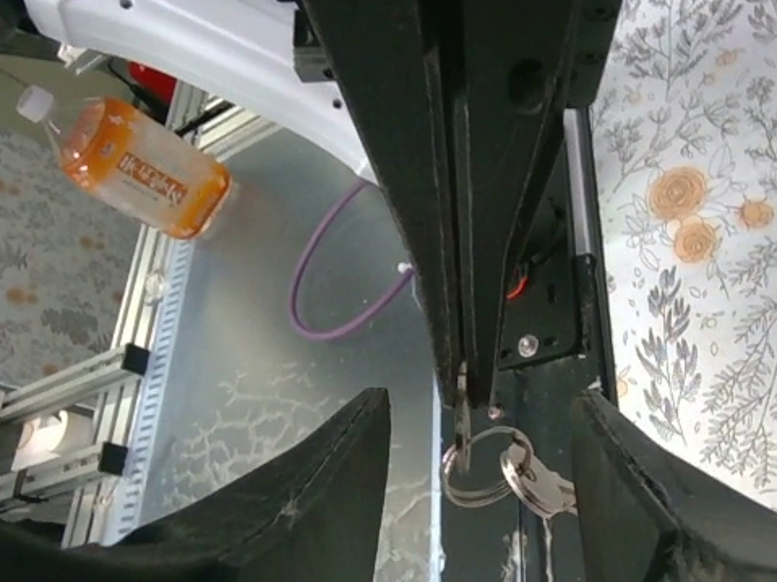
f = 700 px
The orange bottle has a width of 3.7 inches.
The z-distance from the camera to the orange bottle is 27.3 inches.
